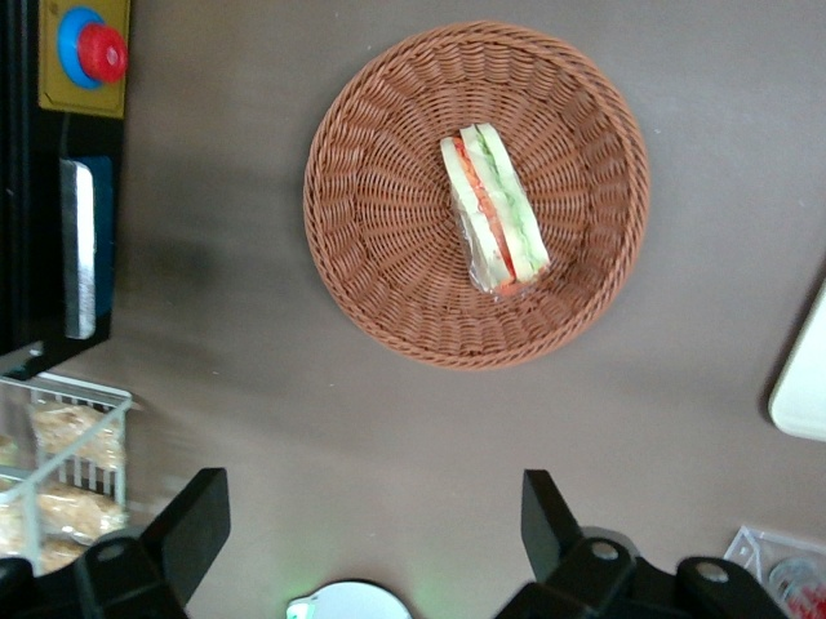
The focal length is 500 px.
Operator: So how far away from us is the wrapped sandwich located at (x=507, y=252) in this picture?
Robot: Maybe 38 cm.
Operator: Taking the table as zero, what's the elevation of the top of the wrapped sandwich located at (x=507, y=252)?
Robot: Its top is 13 cm up.
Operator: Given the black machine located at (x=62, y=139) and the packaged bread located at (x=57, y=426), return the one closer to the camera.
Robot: It's the black machine.
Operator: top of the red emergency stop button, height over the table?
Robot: Its top is 9 cm up.
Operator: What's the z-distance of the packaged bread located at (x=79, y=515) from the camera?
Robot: The packaged bread located at (x=79, y=515) sits about 61 cm away.
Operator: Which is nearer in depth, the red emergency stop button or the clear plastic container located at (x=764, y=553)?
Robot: The red emergency stop button, I think.
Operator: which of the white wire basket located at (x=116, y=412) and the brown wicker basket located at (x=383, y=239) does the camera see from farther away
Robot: The white wire basket is farther.
